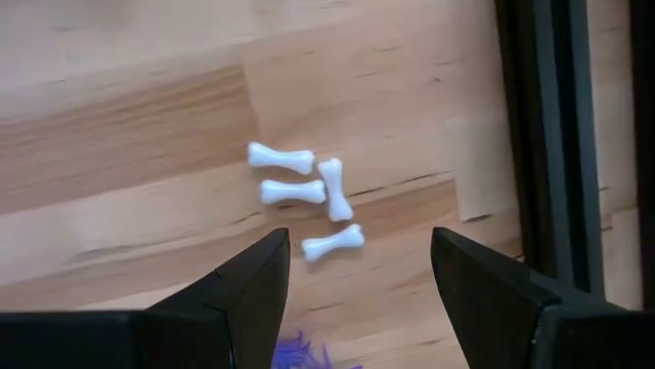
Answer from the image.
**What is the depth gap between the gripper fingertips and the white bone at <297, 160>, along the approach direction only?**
3.1cm

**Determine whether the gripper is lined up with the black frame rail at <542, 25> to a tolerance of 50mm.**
No

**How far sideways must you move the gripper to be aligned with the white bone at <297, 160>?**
Left 2.5cm

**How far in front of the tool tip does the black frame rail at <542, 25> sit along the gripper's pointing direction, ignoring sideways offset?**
3.2cm

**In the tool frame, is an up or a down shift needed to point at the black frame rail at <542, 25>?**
Up

